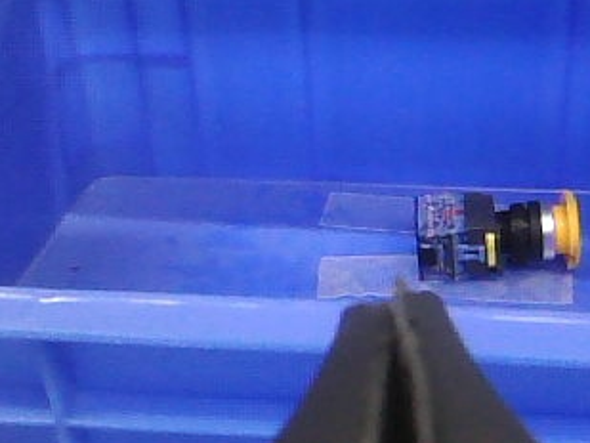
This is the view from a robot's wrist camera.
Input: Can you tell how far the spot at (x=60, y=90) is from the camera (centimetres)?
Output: around 51.4 cm
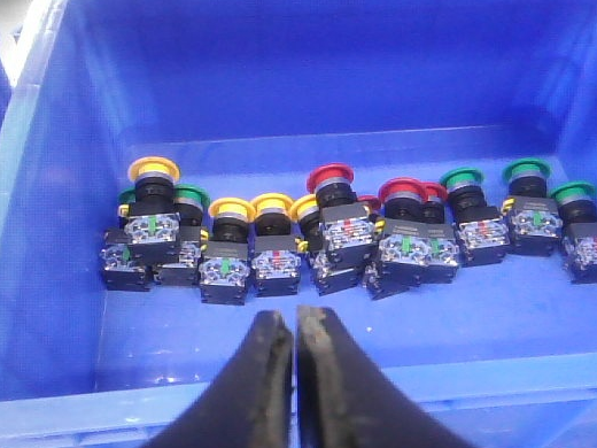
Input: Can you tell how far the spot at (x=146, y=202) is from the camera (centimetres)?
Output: around 40.9 cm
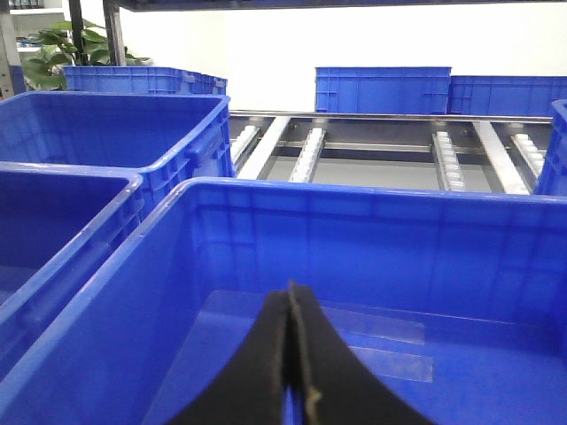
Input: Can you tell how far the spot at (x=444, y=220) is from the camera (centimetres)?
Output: around 45.4 cm
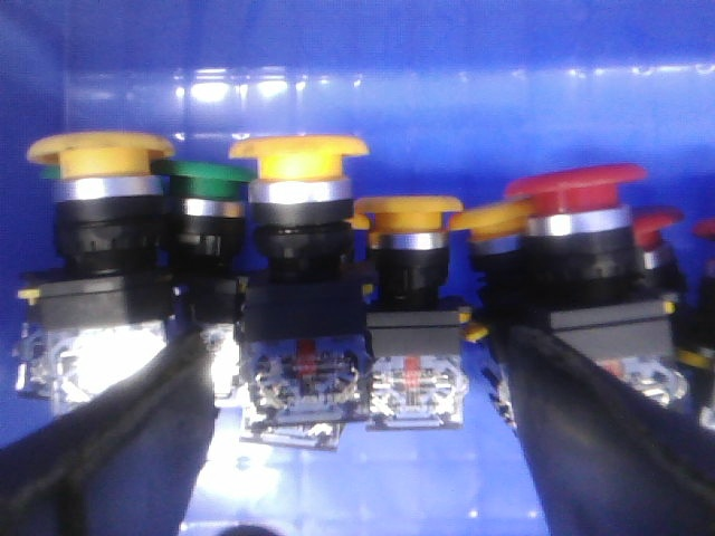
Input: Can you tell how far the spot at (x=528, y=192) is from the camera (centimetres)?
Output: around 15.8 cm
